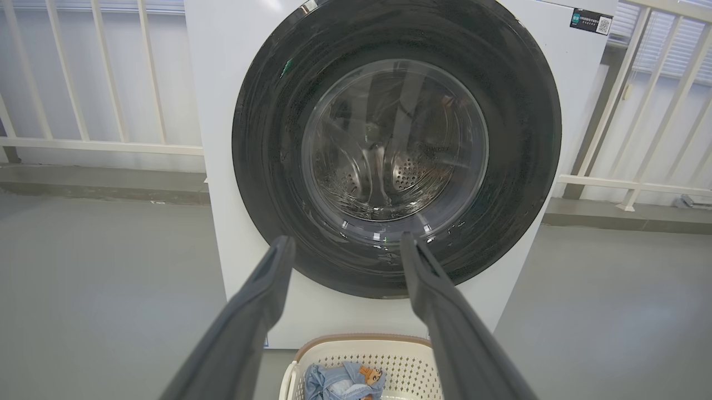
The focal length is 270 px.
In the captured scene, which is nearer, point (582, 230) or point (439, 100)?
point (439, 100)

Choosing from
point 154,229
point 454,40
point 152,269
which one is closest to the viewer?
point 454,40

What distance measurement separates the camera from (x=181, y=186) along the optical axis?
1.186 m

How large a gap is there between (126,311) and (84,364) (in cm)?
14.5

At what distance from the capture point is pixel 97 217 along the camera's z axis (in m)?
1.043

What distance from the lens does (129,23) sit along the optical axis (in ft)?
3.215

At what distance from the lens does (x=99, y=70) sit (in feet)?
3.390

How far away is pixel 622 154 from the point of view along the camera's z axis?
118.7 centimetres

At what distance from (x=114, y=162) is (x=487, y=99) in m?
1.562

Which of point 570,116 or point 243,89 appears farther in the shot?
point 570,116

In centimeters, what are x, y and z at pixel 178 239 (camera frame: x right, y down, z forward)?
(-60.4, 16.3, 95.5)

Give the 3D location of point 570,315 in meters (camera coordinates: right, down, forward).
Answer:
(0.614, 0.348, 0.759)

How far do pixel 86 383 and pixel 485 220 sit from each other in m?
0.796

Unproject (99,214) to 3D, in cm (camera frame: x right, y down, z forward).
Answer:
(-99.4, 8.6, 105.9)

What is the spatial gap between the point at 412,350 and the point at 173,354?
49.9 centimetres

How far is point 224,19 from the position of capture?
33.3 cm

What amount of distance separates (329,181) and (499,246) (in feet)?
0.955

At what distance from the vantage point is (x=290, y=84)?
35.6 centimetres

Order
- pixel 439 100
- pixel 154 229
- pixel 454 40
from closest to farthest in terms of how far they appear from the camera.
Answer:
pixel 454 40 → pixel 439 100 → pixel 154 229

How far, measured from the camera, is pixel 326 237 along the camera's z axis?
0.453 meters

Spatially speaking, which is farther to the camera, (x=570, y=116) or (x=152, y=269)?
(x=152, y=269)

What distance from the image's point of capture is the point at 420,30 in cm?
32.9

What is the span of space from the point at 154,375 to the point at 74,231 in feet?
2.475
